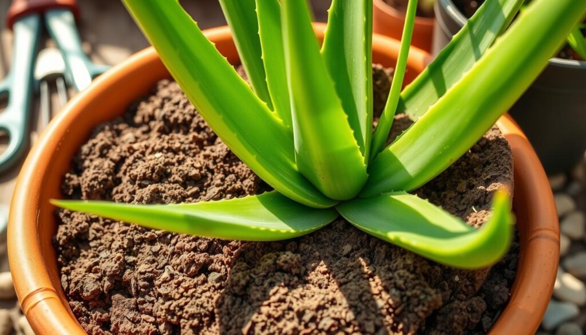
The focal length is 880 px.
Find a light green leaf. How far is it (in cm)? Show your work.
Pixel: (217, 217)
Edges: (53, 203), (332, 219)
Apparent size = sqrt((332 - 53)^2 + (219 - 203)^2) = 279 px
Actual size: about 15.0 cm
Depth = focal length * actual size / apparent size = 880 * 15.0 / 279 = 47.3 cm
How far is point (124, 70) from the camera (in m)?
0.590
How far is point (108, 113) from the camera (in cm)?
58.7
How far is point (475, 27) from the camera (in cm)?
52.2
